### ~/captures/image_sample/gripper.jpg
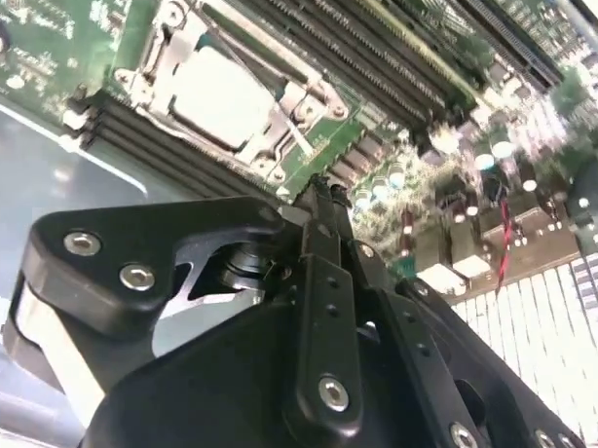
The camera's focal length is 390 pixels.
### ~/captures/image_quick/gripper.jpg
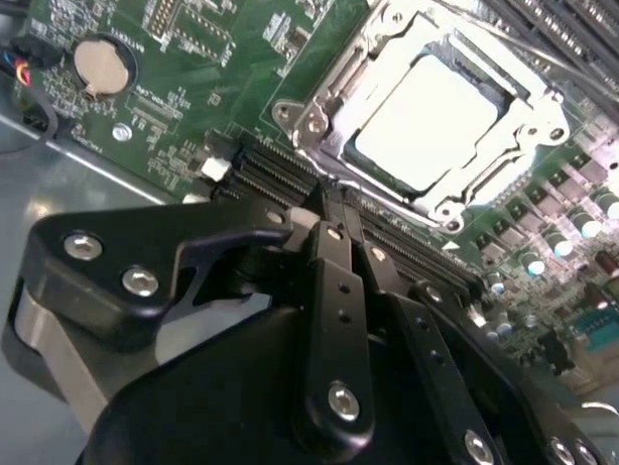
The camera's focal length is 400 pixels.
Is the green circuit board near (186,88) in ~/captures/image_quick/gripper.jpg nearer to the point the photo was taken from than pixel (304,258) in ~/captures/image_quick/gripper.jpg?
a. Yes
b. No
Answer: b.
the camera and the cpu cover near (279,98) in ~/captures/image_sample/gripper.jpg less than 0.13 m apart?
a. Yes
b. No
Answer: b.
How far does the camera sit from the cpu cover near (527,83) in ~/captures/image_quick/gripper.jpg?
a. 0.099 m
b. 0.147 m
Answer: b.
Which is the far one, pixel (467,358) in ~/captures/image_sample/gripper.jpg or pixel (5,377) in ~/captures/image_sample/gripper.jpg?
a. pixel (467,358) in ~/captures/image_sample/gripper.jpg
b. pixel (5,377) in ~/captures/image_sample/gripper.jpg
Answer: b.
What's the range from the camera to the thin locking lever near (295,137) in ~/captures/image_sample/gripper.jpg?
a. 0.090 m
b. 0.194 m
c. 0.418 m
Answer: b.
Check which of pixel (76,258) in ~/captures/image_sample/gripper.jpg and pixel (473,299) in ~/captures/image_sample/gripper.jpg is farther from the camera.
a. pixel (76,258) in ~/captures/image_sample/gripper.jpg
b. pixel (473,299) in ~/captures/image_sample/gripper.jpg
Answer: b.
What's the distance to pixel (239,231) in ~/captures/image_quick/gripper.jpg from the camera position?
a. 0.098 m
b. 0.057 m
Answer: a.
